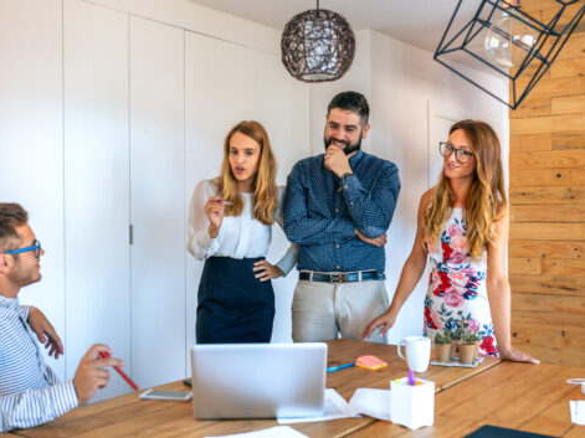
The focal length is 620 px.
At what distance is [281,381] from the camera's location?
56.5 inches

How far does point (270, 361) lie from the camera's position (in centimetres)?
142

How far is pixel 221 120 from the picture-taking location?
13.6 ft

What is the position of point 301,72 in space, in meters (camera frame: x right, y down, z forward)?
(0.03, -0.55, 2.36)

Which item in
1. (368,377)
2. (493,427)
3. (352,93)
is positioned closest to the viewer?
(493,427)

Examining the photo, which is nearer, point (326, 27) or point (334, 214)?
point (326, 27)

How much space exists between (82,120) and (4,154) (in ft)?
1.58

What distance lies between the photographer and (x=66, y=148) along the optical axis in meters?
3.30

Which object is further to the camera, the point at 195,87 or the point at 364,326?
the point at 195,87

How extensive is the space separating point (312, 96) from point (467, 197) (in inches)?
103

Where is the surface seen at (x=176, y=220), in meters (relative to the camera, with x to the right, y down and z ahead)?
(-0.72, 0.01, 3.85)

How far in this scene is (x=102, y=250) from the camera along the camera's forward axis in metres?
3.47

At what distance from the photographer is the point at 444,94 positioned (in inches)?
223

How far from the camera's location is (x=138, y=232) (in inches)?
144

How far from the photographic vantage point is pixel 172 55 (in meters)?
3.83

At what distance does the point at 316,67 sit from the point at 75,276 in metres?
1.84

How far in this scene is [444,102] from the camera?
5666 millimetres

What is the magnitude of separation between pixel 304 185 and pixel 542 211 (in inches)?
55.0

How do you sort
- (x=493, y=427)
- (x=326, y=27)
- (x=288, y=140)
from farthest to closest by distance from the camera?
(x=288, y=140), (x=326, y=27), (x=493, y=427)

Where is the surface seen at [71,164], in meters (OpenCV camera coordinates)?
(-1.18, -0.29, 3.32)

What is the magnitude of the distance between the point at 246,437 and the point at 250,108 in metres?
3.26

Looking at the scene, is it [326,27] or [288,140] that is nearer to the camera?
[326,27]

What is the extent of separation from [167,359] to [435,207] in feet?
6.99
